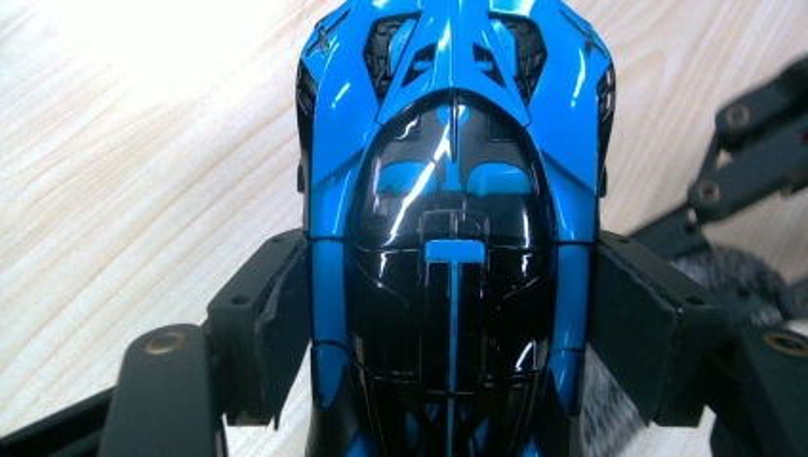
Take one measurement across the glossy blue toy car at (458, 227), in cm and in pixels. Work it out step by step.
Physical span ~ 5.7 cm
Edge pixels: (303, 227), (597, 227)
Apparent span = 597 - 303 = 294 px
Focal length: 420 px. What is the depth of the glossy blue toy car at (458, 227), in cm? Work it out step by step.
Depth = focal length * physical span / apparent span = 420 * 5.7 / 294 = 8.1 cm
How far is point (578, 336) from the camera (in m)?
0.081
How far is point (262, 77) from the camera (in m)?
0.211
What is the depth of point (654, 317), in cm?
6.6
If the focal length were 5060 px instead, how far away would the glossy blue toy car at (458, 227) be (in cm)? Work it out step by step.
Depth = focal length * physical span / apparent span = 5060 * 5.7 / 294 = 98.1 cm
